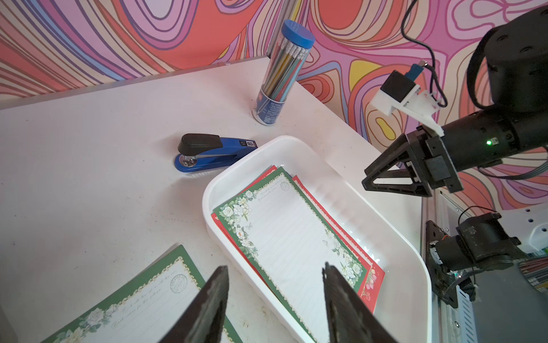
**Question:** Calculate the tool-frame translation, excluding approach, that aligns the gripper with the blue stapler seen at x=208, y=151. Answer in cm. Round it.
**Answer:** To line the gripper up with the blue stapler seen at x=208, y=151 in its own frame, it should move 11 cm to the left and 4 cm down.

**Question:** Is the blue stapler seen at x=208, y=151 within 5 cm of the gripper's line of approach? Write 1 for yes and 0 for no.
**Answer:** 0

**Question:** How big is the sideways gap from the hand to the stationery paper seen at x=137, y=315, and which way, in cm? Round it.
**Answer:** 15 cm to the left to line up with the stationery paper seen at x=137, y=315.

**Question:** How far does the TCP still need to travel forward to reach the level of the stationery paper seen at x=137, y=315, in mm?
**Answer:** 59 mm.

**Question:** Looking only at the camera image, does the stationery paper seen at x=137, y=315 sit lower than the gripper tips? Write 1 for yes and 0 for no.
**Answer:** 1.

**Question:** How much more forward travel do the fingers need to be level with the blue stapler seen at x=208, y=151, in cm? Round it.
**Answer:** The blue stapler seen at x=208, y=151: 24 cm.

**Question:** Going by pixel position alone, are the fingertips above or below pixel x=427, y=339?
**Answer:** In the picture, the fingertips are above pixel x=427, y=339.

